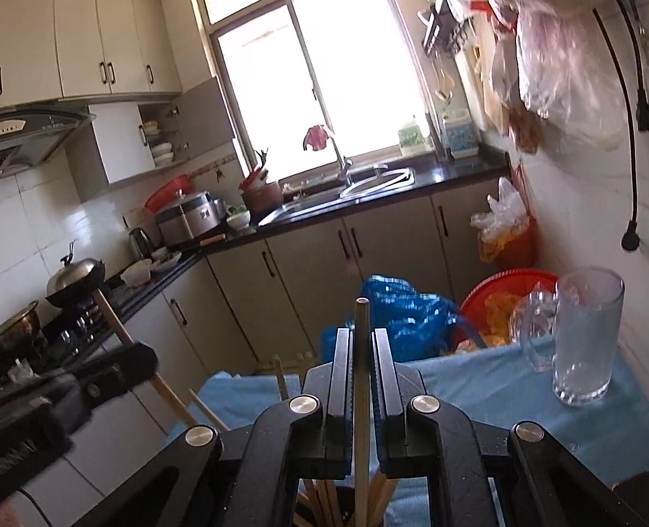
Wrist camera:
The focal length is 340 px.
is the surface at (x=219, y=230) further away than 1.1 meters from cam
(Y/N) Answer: Y.
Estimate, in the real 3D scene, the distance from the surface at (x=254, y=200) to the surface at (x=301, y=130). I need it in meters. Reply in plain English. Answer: The actual distance between the surface at (x=254, y=200) and the surface at (x=301, y=130) is close to 0.52 meters.
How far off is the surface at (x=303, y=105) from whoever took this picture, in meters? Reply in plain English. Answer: The surface at (x=303, y=105) has a depth from the camera of 1.82 meters.
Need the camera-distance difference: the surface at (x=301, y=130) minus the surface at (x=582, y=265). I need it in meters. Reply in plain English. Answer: The depth gap between the surface at (x=582, y=265) and the farther surface at (x=301, y=130) is 1.24 meters.
